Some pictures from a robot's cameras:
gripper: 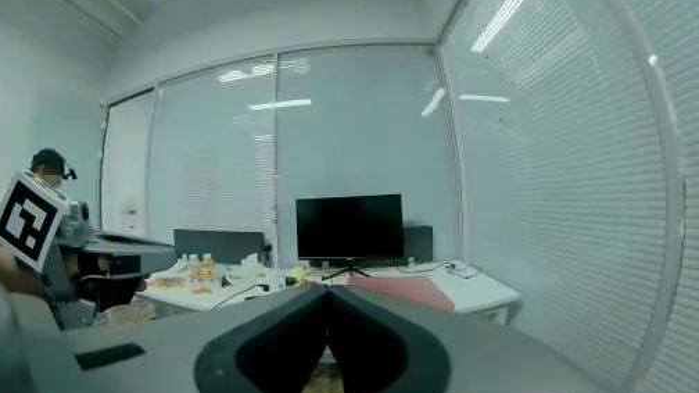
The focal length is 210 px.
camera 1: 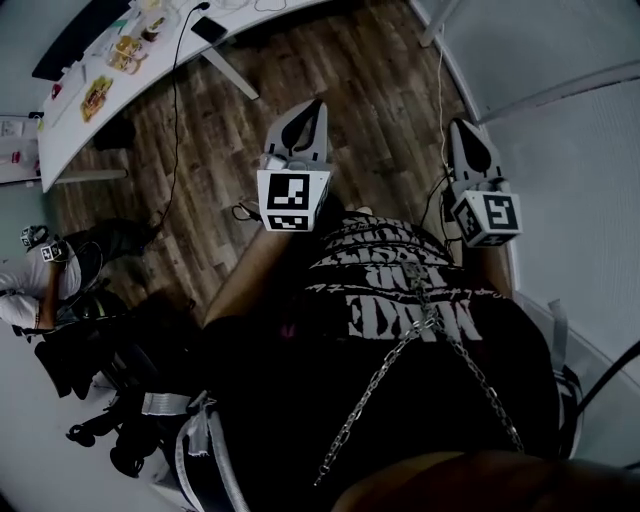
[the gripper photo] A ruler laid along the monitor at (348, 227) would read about 61 cm.
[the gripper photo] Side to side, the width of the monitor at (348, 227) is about 35 cm.
